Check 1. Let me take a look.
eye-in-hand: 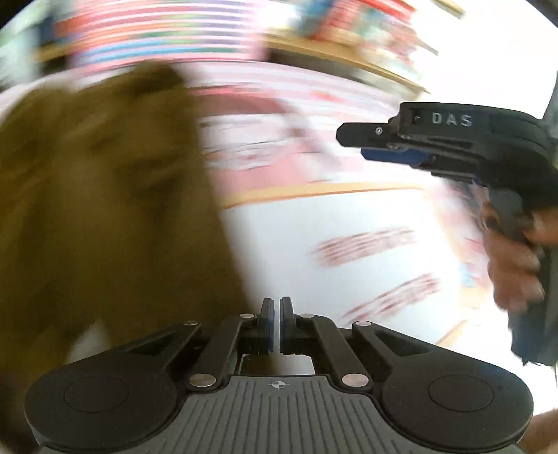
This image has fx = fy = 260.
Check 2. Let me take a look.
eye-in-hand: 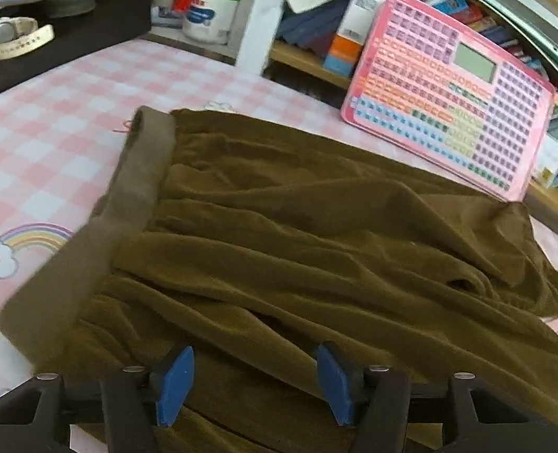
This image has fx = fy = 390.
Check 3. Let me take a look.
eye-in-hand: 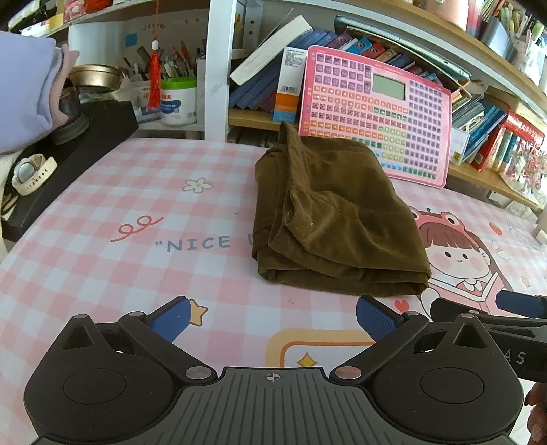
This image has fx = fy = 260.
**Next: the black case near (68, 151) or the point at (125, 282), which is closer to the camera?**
point at (125, 282)

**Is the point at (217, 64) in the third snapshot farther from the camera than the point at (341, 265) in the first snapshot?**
Yes

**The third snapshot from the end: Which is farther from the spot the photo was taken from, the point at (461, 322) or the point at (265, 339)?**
point at (461, 322)

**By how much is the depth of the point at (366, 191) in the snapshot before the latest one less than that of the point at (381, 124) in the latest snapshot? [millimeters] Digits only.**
86

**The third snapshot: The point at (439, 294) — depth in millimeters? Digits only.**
233

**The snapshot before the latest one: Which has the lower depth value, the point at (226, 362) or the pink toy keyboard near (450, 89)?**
point at (226, 362)

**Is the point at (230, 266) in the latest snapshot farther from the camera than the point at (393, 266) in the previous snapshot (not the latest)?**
No

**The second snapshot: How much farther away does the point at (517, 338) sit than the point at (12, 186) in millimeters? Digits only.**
39

